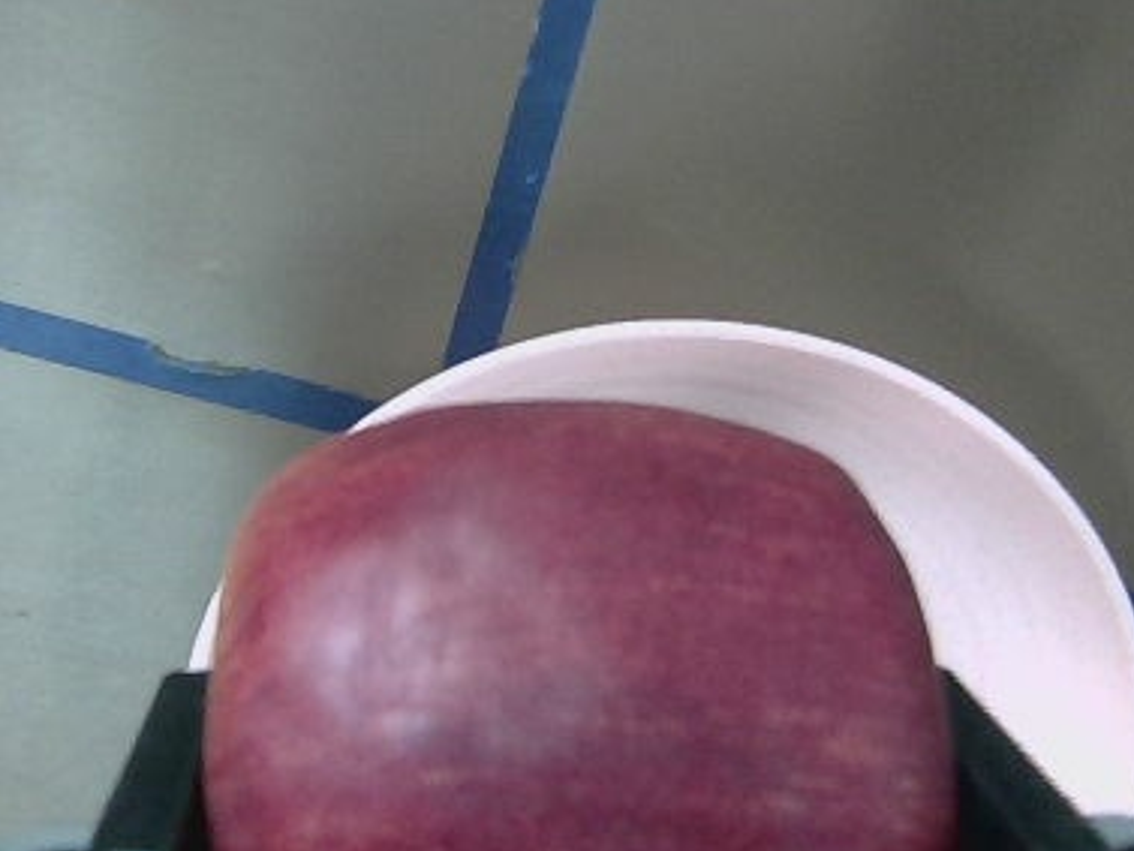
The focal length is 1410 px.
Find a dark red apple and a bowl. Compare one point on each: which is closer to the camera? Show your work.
Dark red apple: pixel (582, 747), depth ≈ 11.4 cm
Bowl: pixel (1021, 593), depth ≈ 28.7 cm
Depths: 11.4 < 28.7
Closer: dark red apple
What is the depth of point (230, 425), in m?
0.295
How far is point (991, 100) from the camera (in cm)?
27.3
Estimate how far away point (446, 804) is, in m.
0.113
